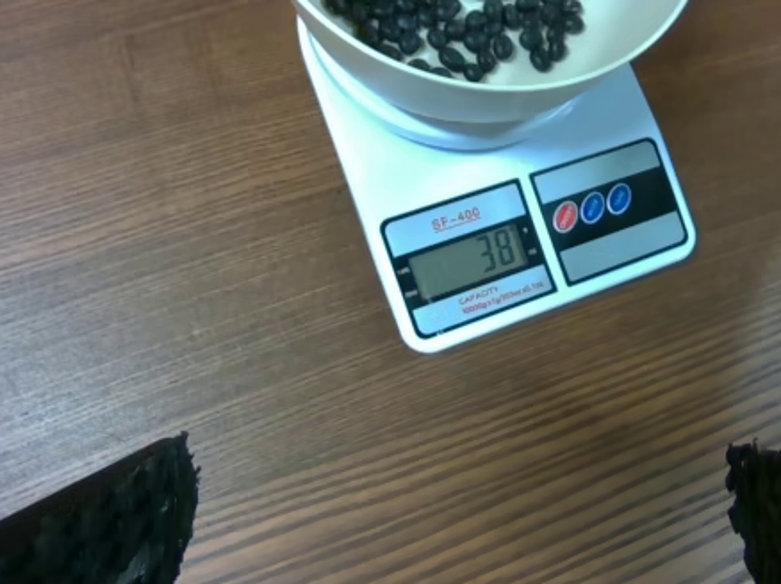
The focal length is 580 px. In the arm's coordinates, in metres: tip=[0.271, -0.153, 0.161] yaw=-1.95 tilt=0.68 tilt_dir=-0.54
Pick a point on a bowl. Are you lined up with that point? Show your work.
Bowl: pixel (646, 41)
Spot straight below the gripper: (423, 425)
Error right in the picture ≈ 0.067 m
Error up in the picture ≈ 0.132 m
Picture right, in the arm's axes = (cos(yaw), sin(yaw)) = (cos(-1.95), sin(-1.95)) = (-0.370, -0.929)
Picture up, in the arm's axes = (-sin(yaw), cos(yaw)) = (0.929, -0.370)
Move = error right × picture right + error up × picture up = 0.067 × (-0.370, -0.929) + 0.132 × (0.929, -0.370) = (0.098, -0.111) m
Target = tip + move = (0.271, -0.153) + (0.098, -0.111) = (0.369, -0.264) m
Distance to move = √(0.098² + (-0.111)²) = 0.148 m
Lined up (within 0.02 m)? 0.148 ≥ 0.02, so no
